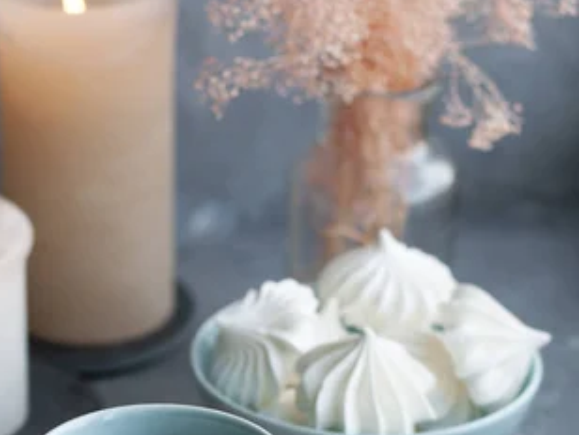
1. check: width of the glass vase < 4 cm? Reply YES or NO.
NO
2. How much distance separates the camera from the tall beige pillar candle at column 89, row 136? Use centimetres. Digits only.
96.9
